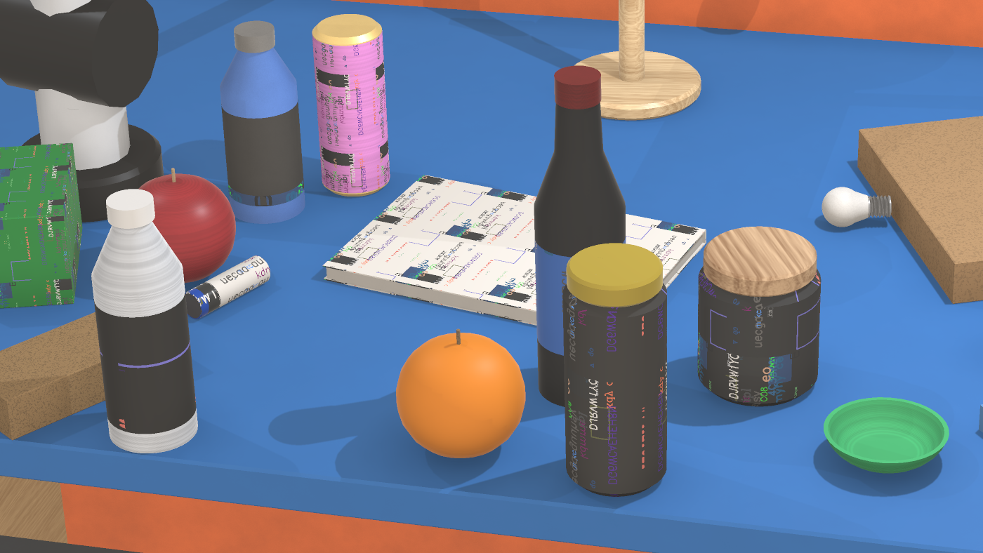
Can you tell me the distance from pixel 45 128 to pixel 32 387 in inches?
13.13

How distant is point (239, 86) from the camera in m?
2.020

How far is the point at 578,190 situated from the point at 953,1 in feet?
2.201

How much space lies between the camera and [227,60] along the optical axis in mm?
2338

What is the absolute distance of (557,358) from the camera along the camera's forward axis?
180.5cm

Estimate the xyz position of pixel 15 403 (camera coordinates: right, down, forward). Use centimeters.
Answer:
(-31.4, 8.4, 179.4)

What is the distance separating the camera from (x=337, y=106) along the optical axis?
6.768ft

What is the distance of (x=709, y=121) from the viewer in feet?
7.227

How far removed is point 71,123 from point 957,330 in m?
0.682

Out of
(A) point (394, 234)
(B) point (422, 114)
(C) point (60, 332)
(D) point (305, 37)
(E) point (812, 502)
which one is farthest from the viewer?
(D) point (305, 37)

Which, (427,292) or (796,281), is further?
(427,292)

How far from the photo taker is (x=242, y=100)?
6.625ft

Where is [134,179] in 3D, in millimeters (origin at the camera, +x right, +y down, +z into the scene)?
(-273, -74, 2076)

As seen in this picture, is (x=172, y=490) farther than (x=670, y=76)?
No

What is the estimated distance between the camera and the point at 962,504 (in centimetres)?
170.4

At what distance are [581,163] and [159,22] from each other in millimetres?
771

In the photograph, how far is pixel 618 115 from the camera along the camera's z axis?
220.5cm
